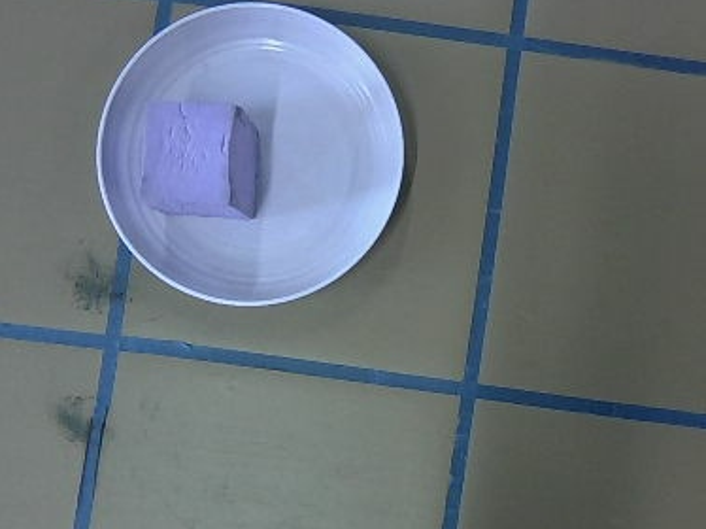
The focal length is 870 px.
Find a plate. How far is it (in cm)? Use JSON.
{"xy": [319, 104], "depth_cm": 59.1}
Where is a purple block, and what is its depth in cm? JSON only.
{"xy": [202, 146], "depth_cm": 52.8}
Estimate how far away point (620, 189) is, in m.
0.594
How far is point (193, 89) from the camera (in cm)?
59.0
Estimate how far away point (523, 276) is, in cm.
59.0
